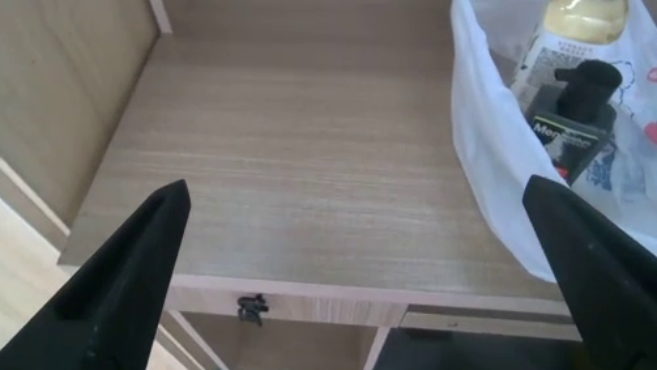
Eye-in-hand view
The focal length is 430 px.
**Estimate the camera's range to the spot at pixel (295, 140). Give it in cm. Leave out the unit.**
44.7

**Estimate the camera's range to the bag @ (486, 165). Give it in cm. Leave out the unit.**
36.3

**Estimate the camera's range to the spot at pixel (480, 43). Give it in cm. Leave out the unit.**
36.8

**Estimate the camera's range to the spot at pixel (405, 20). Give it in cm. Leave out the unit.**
57.6

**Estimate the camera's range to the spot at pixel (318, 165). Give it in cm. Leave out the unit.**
42.8

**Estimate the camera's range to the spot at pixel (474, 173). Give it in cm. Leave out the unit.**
38.4

